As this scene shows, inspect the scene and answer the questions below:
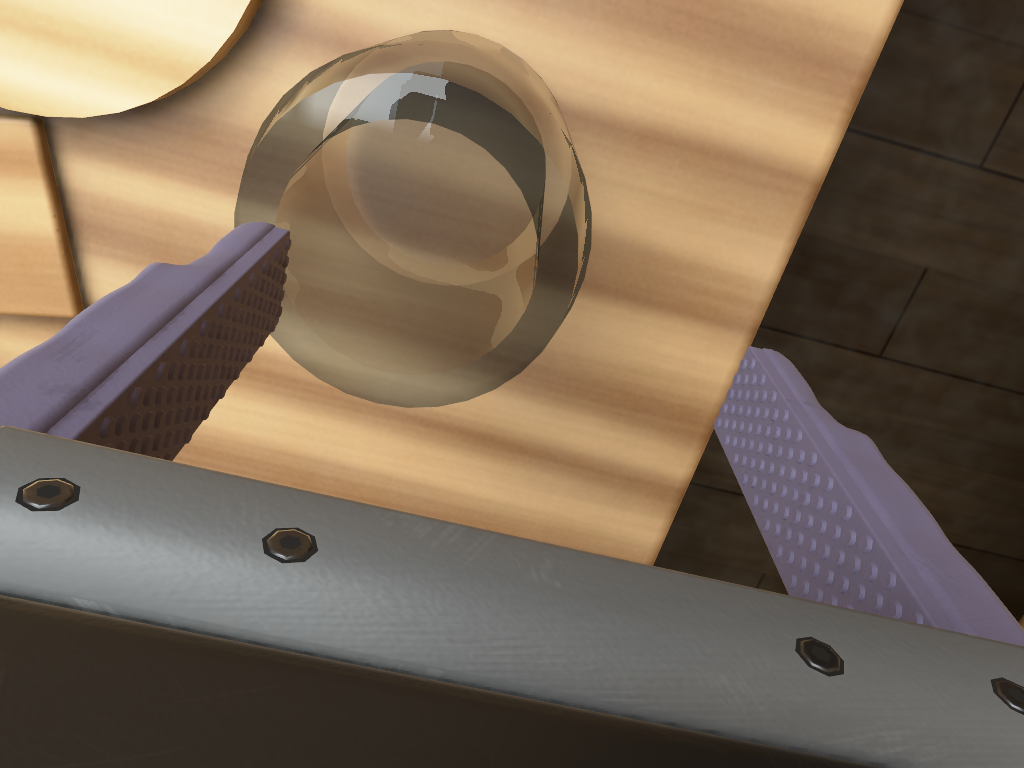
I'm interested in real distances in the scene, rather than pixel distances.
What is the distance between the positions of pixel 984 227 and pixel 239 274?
1.14 metres

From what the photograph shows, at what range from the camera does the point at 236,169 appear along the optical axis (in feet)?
0.97

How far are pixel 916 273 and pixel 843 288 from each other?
0.10 m

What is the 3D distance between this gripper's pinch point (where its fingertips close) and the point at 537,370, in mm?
148

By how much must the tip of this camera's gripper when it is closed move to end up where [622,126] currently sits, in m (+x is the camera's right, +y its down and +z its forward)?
(0.041, -0.084, 0.101)

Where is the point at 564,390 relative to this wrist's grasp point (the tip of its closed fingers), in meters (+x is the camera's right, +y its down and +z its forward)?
(0.023, 0.015, 0.152)

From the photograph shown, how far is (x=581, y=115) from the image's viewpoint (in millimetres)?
285

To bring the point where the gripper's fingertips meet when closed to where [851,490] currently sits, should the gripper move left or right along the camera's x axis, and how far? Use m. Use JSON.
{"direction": "right", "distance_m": 0.057}

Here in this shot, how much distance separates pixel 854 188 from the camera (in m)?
1.01

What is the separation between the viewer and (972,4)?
90.8cm

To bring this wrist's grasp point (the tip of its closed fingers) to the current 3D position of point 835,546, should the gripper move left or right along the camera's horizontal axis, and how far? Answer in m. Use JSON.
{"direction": "right", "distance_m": 0.054}

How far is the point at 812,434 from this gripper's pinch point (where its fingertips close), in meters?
0.07

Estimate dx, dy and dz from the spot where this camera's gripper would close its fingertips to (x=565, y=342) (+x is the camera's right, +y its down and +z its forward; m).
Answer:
(0.022, -0.006, 0.141)

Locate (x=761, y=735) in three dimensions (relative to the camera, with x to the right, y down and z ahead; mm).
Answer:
(20, 29, 62)

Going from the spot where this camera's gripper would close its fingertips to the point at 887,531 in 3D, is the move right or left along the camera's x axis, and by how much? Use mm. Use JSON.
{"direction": "right", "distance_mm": 59}

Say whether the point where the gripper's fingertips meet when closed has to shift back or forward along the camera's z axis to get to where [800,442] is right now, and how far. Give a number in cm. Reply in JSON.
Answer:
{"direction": "back", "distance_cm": 3.6}

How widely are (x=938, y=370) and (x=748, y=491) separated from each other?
111.8 centimetres

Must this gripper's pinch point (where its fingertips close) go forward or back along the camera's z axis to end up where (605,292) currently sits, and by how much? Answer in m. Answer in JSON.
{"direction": "forward", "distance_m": 0.131}

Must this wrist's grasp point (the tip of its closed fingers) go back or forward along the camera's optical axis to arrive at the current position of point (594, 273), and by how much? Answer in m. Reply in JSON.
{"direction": "forward", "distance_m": 0.127}

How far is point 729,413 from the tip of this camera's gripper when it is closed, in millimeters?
56
